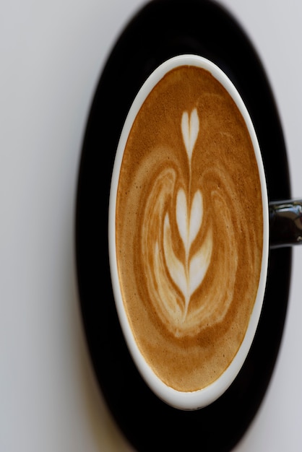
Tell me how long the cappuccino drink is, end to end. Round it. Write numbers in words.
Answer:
nine centimetres
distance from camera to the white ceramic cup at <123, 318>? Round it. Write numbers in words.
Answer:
twenty-three centimetres
